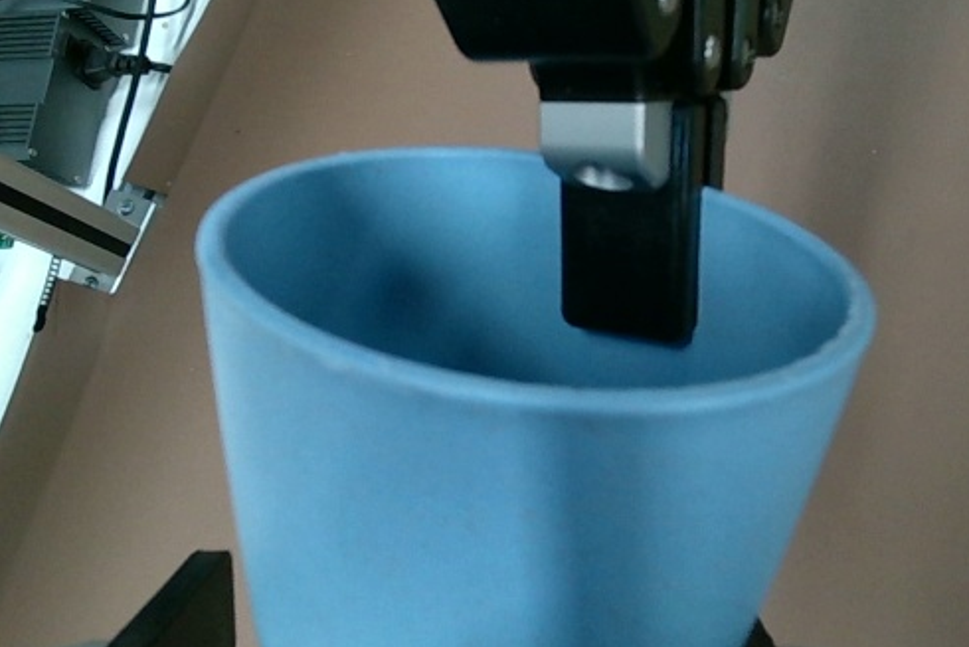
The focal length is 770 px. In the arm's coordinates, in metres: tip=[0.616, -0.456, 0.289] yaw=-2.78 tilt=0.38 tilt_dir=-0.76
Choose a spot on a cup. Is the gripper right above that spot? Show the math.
Cup: pixel (515, 521)
Going straight down, the gripper lands at: (462, 571)
Gap right in the picture ≈ 0.026 m
Gap up in the picture ≈ 0.014 m
Picture right, in the arm's axes = (cos(yaw), sin(yaw)) = (cos(-2.78), sin(-2.78)) = (-0.935, -0.354)
Picture up, in the arm's axes = (-sin(yaw), cos(yaw)) = (0.354, -0.935)
Move = gap right · picture right + gap up · picture up = 0.026 · (-0.935, -0.354) + 0.014 · (0.354, -0.935) = (-0.019, -0.022) m
New position = tip + move = (0.616, -0.456) + (-0.019, -0.022) = (0.597, -0.478) m
Length of the move = √((-0.019)² + (-0.022)²) = 0.029 m
Lined up (within 0.02 m)? 0.029 ≥ 0.02, so no
